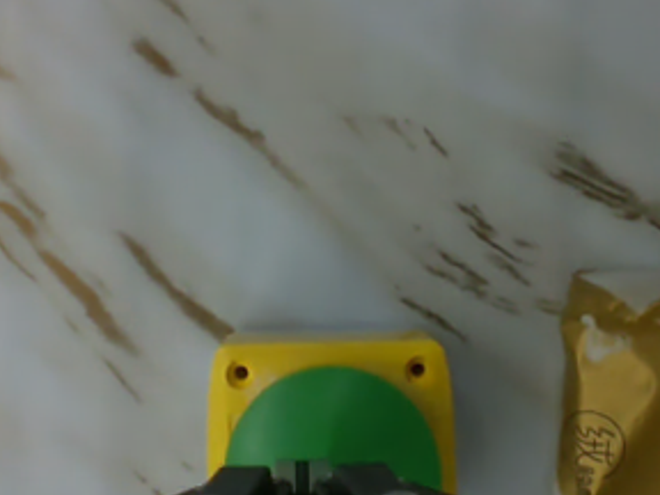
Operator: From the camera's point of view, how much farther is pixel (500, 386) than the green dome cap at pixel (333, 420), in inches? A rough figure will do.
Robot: Pixel (500, 386) sits deeper in the scene than the green dome cap at pixel (333, 420), by 4 inches.
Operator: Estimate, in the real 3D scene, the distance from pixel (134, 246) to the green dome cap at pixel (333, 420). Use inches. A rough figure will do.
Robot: Pixel (134, 246) and the green dome cap at pixel (333, 420) sit about 5 inches from each other.
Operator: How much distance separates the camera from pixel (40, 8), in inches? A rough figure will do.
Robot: From the viewpoint of this photo, pixel (40, 8) is 15 inches away.
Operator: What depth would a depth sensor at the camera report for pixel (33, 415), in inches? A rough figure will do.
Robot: The camera is separated from pixel (33, 415) by 15 inches.
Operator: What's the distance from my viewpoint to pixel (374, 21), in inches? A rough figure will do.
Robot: Pixel (374, 21) appears at a camera distance of 15 inches.
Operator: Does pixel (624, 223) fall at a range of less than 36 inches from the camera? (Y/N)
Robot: Y
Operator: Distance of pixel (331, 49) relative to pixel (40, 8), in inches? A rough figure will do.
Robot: A string stretched from pixel (40, 8) to pixel (331, 49) would measure 4 inches.
